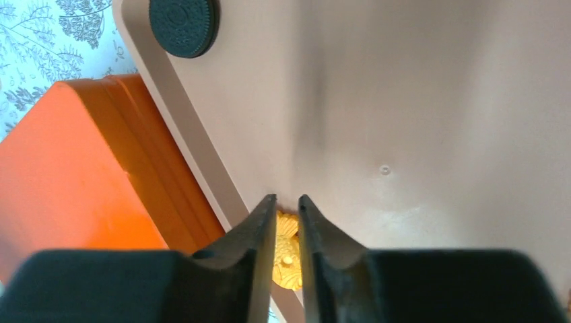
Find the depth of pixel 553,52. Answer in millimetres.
Roughly 123 mm.
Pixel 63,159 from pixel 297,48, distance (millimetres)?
Roughly 169 mm.
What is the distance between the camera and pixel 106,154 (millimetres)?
Roughly 173 mm.
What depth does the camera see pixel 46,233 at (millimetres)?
Roughly 247 mm.
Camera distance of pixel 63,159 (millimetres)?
Roughly 192 mm.
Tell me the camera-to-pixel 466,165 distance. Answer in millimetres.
Roughly 150 mm.
